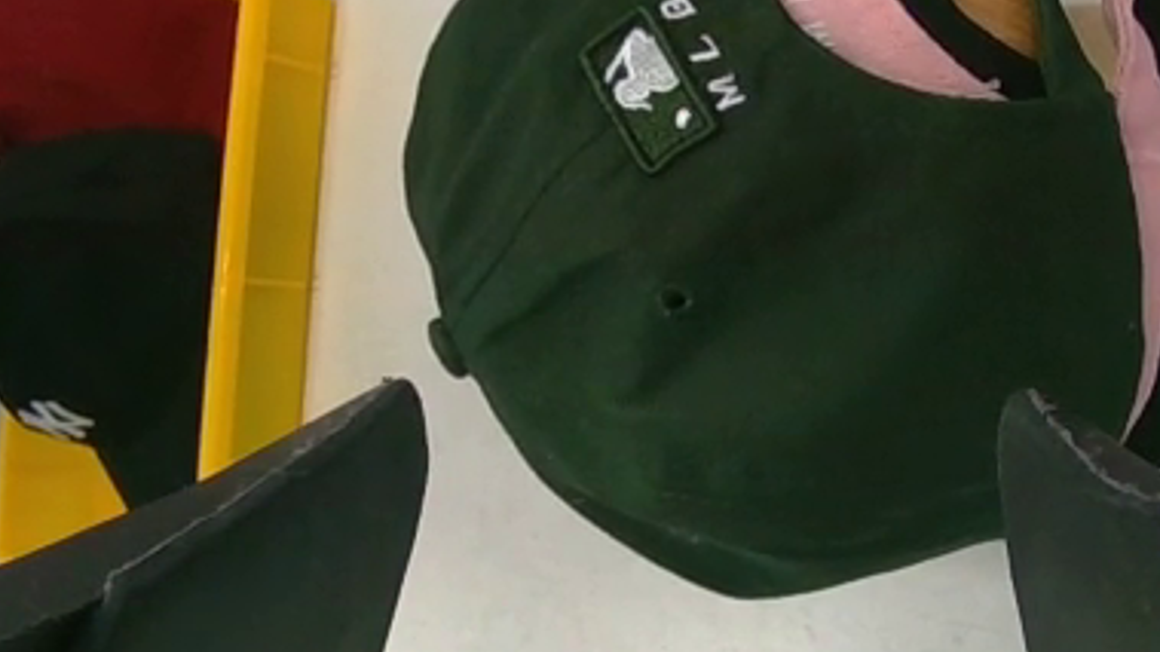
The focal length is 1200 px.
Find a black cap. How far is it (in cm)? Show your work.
Pixel: (96, 224)
Opposite edges: (65, 439), (91, 134)
Size in the image = √((91 − 65)² + (439 − 134)²) = 306 px
Physical size ≈ 17.1 cm
Distance from the camera = focal length × physical size ÷ size in the image = 1200 × 17.1 ÷ 306 = 67.1 cm
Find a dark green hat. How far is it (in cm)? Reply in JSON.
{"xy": [748, 280], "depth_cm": 22.0}
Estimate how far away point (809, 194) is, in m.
0.216
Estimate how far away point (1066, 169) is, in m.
0.217
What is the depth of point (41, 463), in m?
0.773
